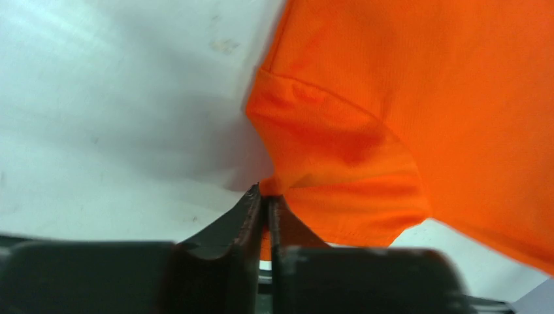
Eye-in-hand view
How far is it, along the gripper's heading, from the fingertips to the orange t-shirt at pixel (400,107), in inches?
2.3 in.
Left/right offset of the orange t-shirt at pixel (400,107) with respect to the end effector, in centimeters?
8.3 cm right.
